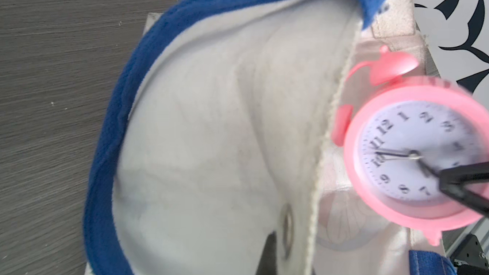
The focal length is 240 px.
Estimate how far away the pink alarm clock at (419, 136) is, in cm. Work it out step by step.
Real span: about 9.8 cm
Edges: (372, 209), (454, 83)
Span in the image = sqrt((454 - 372)^2 + (209 - 83)^2) = 150 px
Depth = focal length * real span / span in the image = 240 * 9.8 / 150 = 15.7 cm
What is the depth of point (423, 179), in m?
0.18
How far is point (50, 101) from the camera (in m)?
0.26
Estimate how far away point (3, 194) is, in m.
0.22
